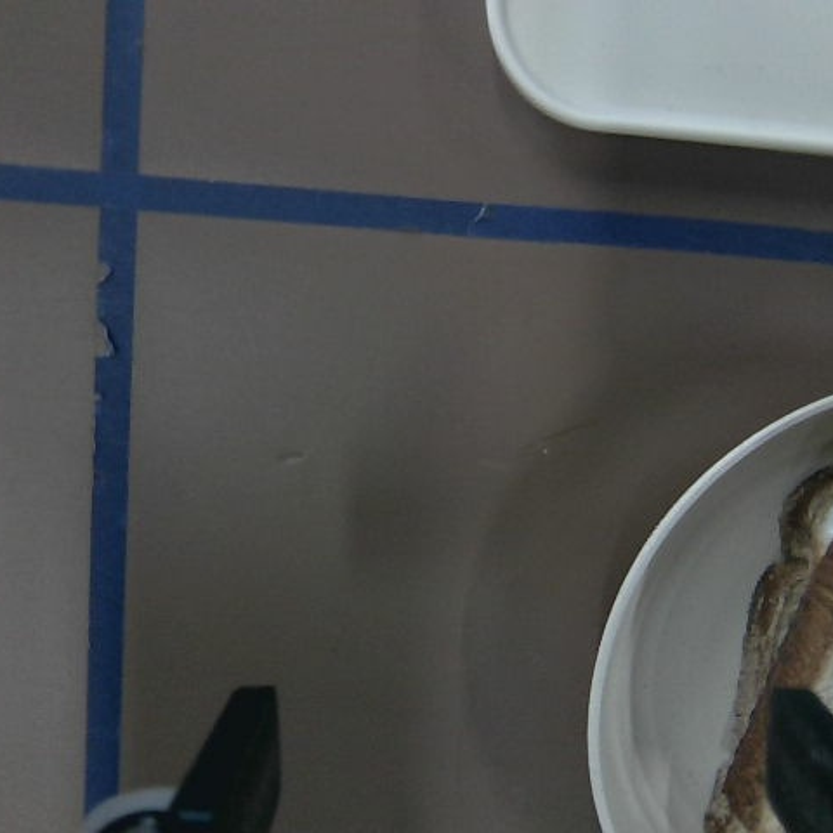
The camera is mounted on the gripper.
For the fingertips to be even with the plate seen at [670, 646], the arm must advance 87 mm.
Measured against the claw, the plate seen at [670, 646] lies right.
